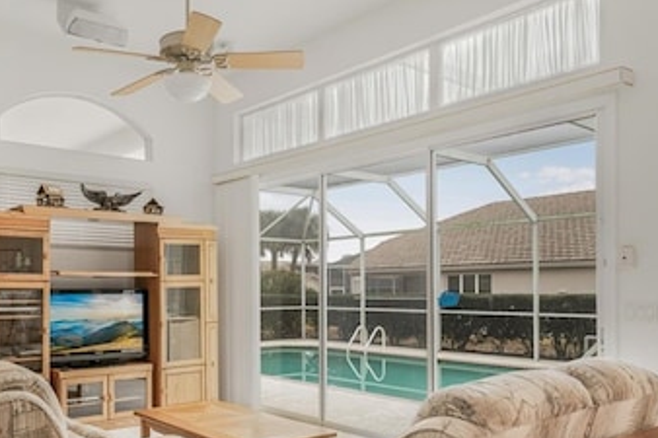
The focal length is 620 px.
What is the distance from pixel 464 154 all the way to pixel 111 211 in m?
2.90

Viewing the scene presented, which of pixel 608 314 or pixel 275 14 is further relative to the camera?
pixel 275 14

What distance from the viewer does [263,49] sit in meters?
5.70

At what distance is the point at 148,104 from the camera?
599 cm

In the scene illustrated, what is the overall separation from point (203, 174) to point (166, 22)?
1.75 meters

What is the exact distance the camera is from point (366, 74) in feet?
17.6

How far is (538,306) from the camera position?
17.5ft

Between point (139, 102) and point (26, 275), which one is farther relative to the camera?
point (139, 102)

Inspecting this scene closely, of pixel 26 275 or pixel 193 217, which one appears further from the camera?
pixel 193 217

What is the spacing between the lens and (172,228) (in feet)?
18.1

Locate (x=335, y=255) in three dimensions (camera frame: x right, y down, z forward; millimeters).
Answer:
(38, 348, 5771)

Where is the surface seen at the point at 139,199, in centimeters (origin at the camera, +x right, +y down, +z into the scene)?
(-185, -19, 585)

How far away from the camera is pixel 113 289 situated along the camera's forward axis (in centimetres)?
541

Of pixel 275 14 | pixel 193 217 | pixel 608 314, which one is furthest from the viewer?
pixel 193 217

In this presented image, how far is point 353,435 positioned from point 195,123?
344 centimetres

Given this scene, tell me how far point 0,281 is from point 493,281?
166 inches

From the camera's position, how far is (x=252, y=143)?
6.29 m

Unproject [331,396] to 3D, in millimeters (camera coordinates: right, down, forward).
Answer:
(18, 1876, 6519)

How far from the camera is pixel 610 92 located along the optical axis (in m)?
3.95

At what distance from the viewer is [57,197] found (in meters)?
4.89

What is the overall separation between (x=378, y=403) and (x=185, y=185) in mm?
2977

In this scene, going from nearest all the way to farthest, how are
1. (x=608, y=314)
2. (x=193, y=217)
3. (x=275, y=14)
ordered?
(x=608, y=314) < (x=275, y=14) < (x=193, y=217)

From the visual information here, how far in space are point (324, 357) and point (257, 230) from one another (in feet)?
4.53
